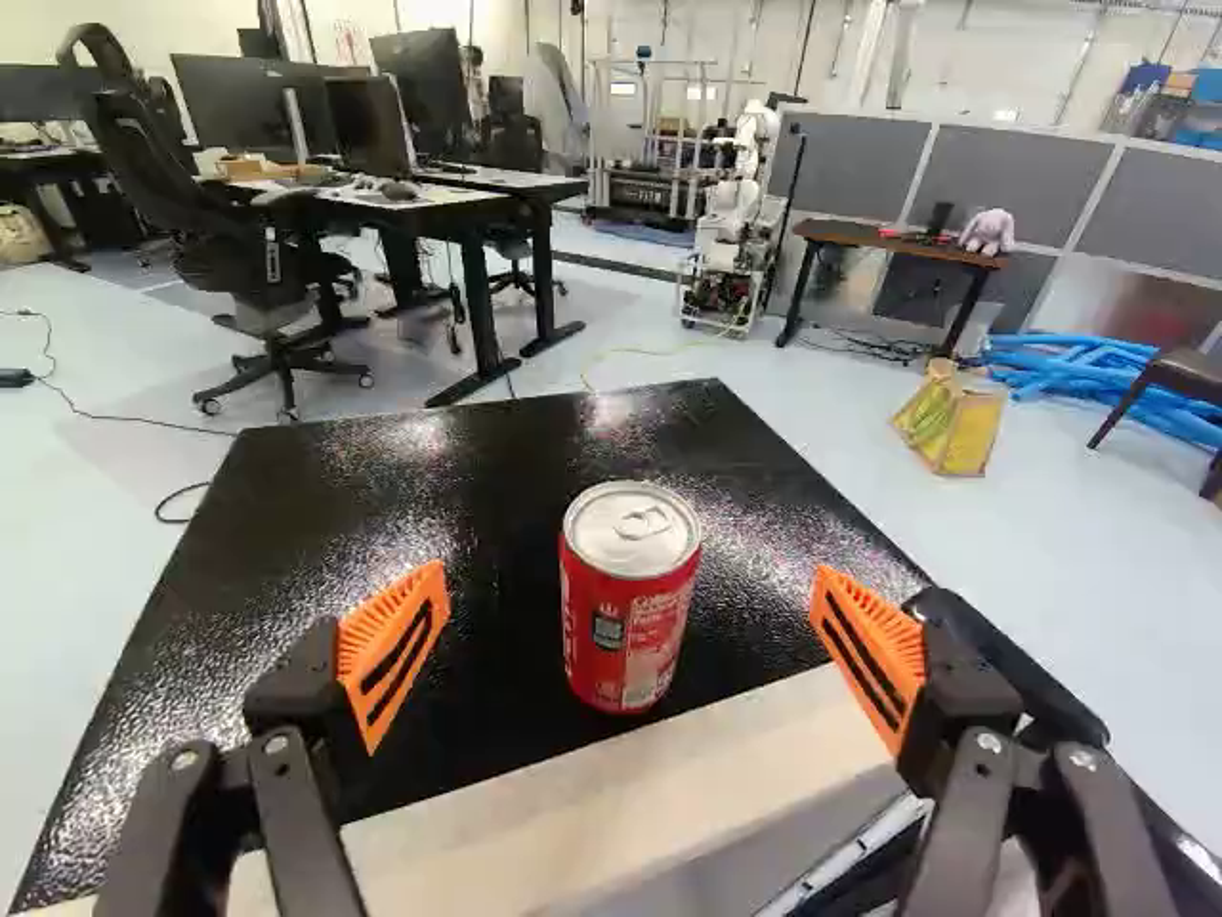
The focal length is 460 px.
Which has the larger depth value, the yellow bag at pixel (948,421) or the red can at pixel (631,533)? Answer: yellow bag
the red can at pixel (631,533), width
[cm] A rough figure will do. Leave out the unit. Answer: 5
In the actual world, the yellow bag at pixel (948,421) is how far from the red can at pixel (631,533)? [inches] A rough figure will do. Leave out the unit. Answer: 82
